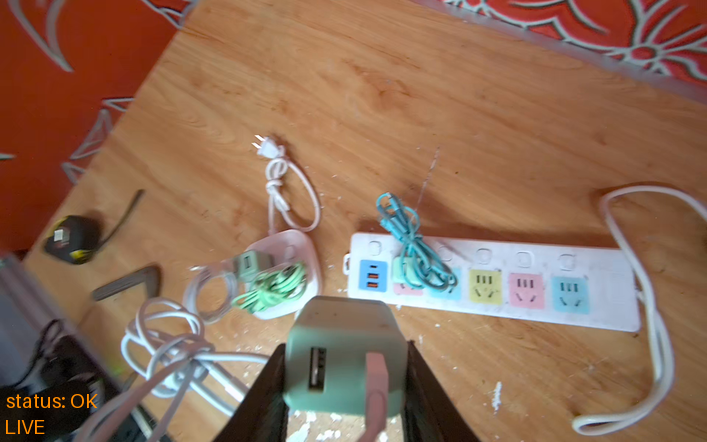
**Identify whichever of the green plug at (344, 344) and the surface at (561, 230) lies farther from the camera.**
The surface at (561, 230).

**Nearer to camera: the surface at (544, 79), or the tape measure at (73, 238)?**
The surface at (544, 79).

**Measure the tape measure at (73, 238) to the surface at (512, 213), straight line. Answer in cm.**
Approximately 66.0 cm.

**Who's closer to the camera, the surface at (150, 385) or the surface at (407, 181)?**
The surface at (150, 385).

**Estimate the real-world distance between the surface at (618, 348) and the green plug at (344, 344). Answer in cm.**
Approximately 37.2 cm.

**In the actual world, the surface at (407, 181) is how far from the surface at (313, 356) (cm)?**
Approximately 30.0 cm.

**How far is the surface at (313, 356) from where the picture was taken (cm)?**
Approximately 7.9 cm.

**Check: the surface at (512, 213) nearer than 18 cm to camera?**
No.

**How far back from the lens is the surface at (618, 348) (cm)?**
Approximately 27.3 cm.

